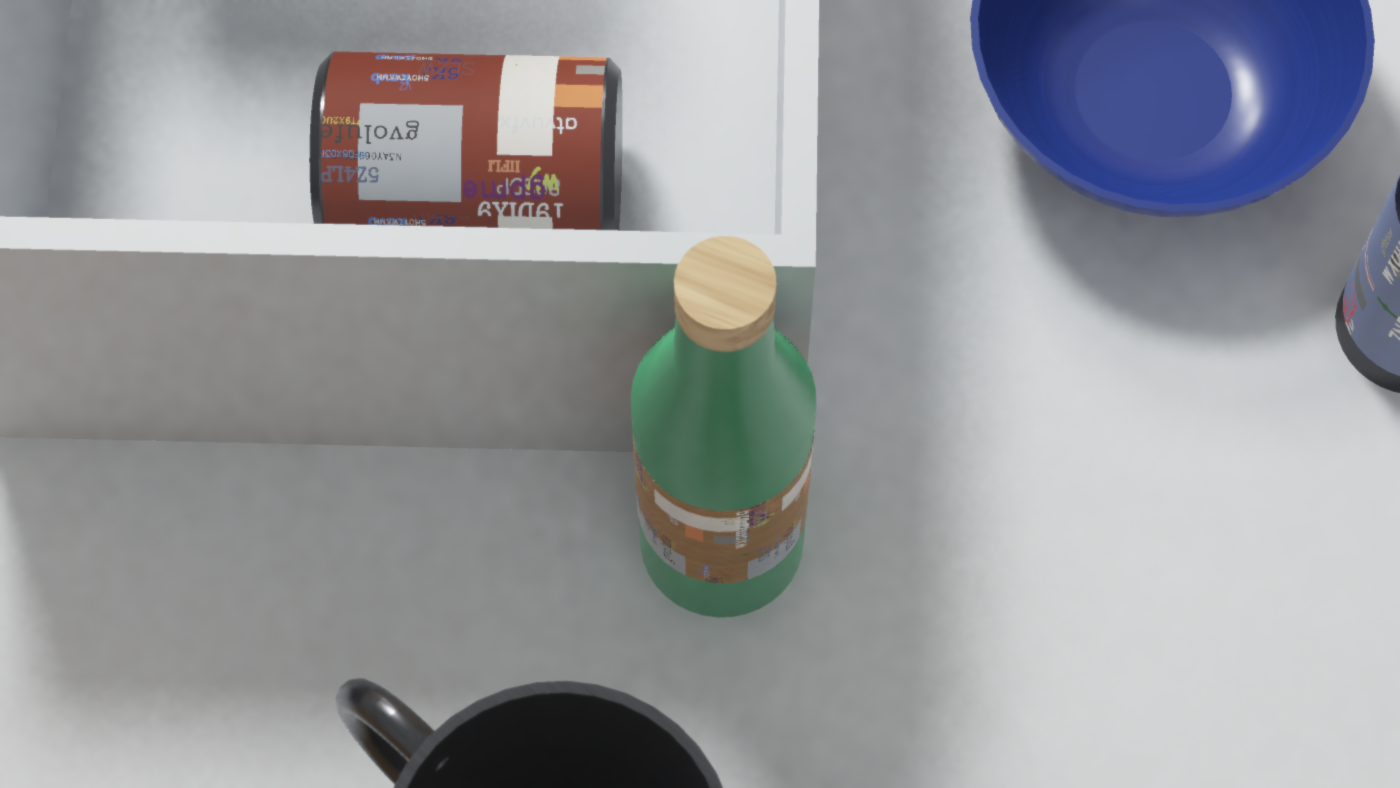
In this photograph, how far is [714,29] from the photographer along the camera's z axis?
115.5cm

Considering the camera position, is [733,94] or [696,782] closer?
[696,782]

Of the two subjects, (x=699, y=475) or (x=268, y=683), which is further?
(x=268, y=683)

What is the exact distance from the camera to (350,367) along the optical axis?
102.3 cm

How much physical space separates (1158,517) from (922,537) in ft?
0.286

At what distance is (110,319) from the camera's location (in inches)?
38.94

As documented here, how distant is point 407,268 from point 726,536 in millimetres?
141

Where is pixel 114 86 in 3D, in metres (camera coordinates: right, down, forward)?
(-0.227, -0.119, 1.147)

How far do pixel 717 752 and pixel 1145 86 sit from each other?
312mm

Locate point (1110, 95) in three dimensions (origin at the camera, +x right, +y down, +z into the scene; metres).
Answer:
(0.159, -0.116, 1.143)

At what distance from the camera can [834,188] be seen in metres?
1.133

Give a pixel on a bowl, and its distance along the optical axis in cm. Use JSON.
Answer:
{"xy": [1175, 93], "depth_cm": 114.3}

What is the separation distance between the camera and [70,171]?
3.718ft

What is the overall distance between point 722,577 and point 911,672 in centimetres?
8.5

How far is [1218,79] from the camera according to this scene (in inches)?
45.10

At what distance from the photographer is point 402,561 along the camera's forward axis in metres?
1.077

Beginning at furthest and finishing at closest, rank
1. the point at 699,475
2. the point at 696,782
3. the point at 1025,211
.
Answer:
the point at 1025,211
the point at 699,475
the point at 696,782

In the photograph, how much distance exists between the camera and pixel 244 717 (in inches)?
41.56
